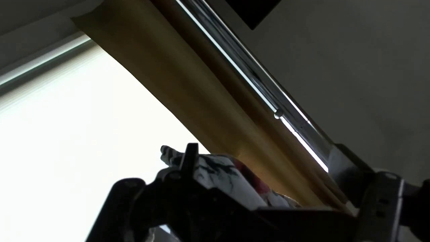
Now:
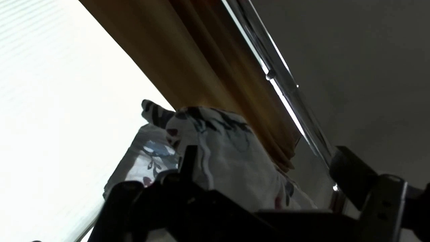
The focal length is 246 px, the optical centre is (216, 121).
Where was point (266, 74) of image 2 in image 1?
[274, 113]
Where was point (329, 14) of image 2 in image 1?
[361, 49]
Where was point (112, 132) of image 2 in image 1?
hidden
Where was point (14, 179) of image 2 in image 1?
[74, 233]
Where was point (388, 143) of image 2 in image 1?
out of view
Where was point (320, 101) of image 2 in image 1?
[371, 136]
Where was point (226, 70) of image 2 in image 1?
[262, 115]
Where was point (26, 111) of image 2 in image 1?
[86, 169]
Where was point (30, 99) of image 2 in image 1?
[90, 158]
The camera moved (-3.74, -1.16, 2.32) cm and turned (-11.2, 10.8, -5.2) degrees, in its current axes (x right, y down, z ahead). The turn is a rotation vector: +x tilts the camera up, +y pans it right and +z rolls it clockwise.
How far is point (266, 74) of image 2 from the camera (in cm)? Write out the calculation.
Same point in image 1: (274, 113)
Lens distortion: small
Corrected for the turn = (274, 113) rotated by (11.2, -10.8, 5.2) degrees = (230, 68)
Disparity in x = 230 − 266 = -36 px
Pixels from centre = 230 − 216 = 14 px
Depth = (focal length × move right − pixels from centre × move ahead) ÷ disparity = (246 × (-3.74) − 14 × 2.32) ÷ (-36) = (-920.04 − 32.48) ÷ (-36) = -952.52 ÷ (-36) = 26.5 cm
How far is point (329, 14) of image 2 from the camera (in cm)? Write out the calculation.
Same point in image 1: (361, 49)
Lens distortion: small
Corrected for the turn = (361, 49) rotated by (11.2, -10.8, 5.2) degrees = (320, 14)
Disparity in x = 320 − 329 = -9 px, too small to triangulate
Estimated depth ≈ 131.1 cm
